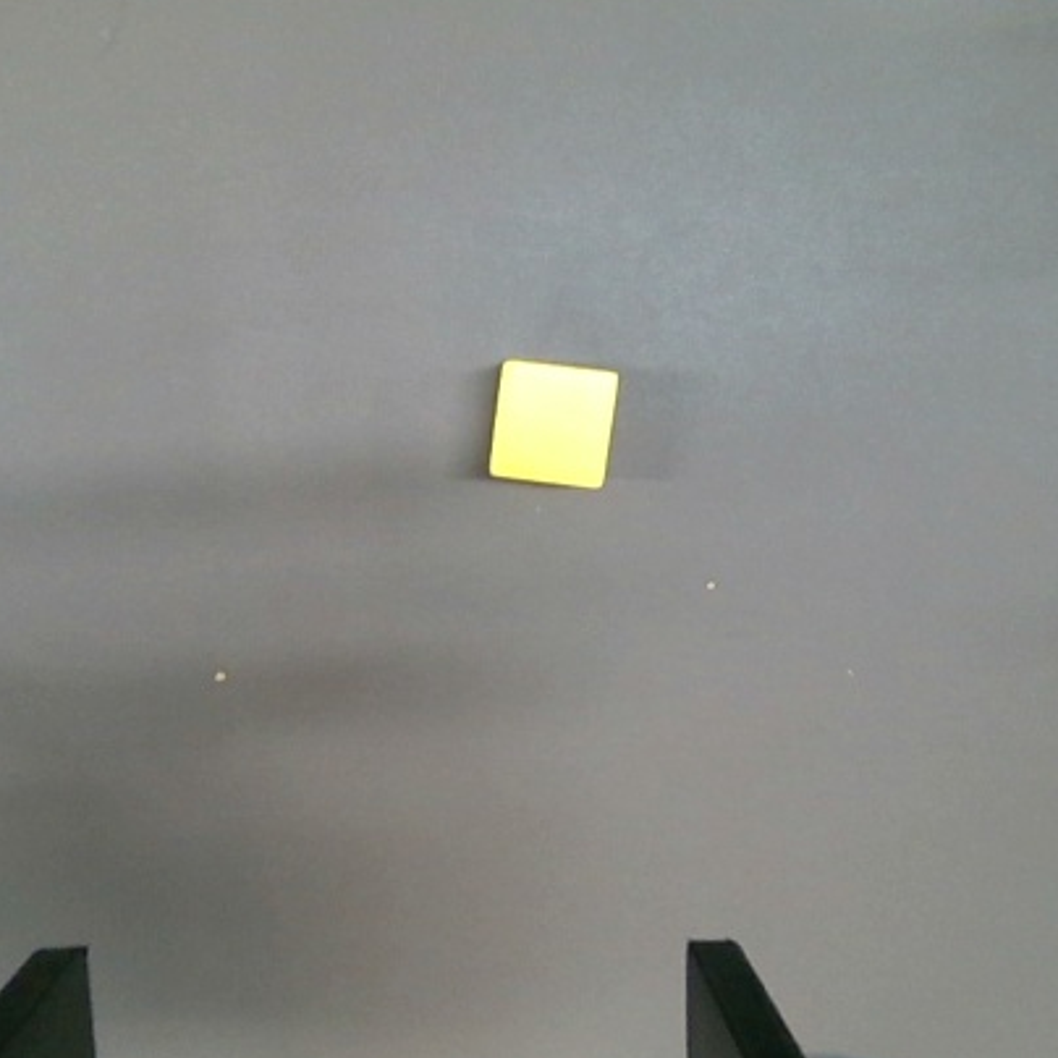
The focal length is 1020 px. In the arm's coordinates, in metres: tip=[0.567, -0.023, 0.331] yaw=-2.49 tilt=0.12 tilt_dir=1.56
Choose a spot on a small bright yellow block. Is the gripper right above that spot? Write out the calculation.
Small bright yellow block: pixel (551, 438)
Where the gripper would land: (476, 573)
Offset right in the picture ≈ 0.034 m
Offset up in the picture ≈ 0.067 m
Picture right, in the arm's axes = (cos(yaw), sin(yaw)) = (cos(-2.49), sin(-2.49)) = (-0.795, -0.606)
Picture up, in the arm's axes = (-sin(yaw), cos(yaw)) = (0.606, -0.795)
Move = offset right × picture right + offset up × picture up = 0.034 × (-0.795, -0.606) + 0.067 × (0.606, -0.795) = (0.014, -0.074) m
Target = tip + move = (0.567, -0.023) + (0.014, -0.074) = (0.581, -0.097) m
Length of the move = √(0.014² + (-0.074)²) = 0.075 m
Lined up (within 0.02 m)? 0.075 ≥ 0.02, so no
